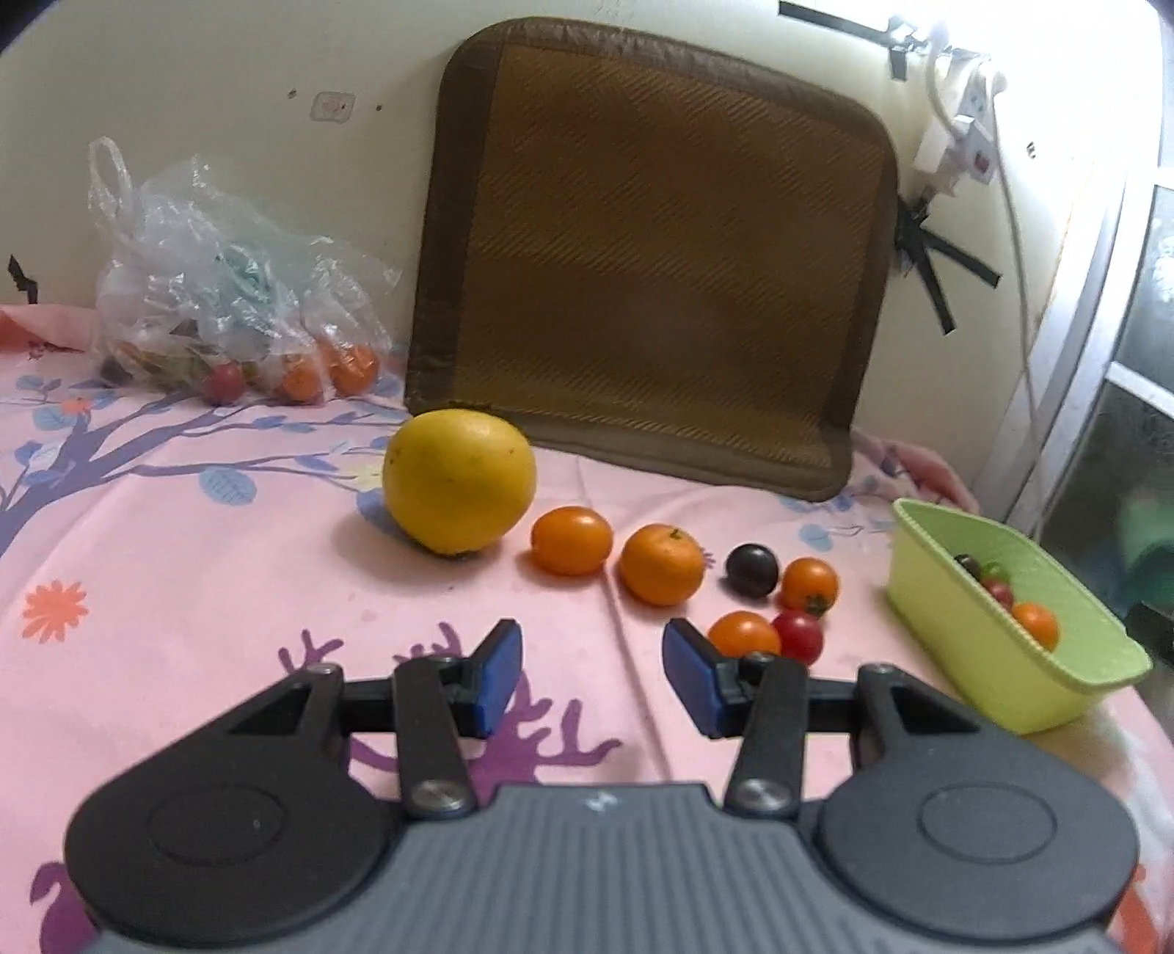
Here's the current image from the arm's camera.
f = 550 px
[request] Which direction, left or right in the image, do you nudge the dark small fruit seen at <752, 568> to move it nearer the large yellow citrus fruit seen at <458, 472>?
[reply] Left.
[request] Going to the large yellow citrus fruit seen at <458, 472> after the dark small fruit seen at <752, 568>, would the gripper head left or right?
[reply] Left.
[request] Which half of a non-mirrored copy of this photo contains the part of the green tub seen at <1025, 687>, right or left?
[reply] Right.
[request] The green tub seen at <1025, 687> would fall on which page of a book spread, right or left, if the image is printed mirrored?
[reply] Left.
